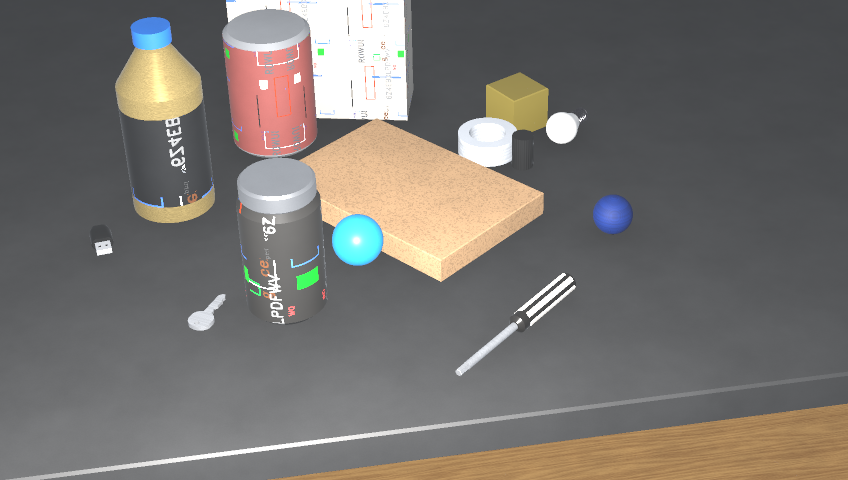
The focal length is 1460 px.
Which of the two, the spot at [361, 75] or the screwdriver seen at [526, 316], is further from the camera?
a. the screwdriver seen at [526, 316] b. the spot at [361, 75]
b. the spot at [361, 75]
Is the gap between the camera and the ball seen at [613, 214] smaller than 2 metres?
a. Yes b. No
a. Yes
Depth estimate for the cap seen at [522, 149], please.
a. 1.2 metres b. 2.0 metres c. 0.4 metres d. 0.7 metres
a. 1.2 metres
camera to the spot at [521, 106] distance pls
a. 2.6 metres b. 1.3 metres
b. 1.3 metres
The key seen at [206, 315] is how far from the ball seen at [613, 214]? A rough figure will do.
0.3 metres
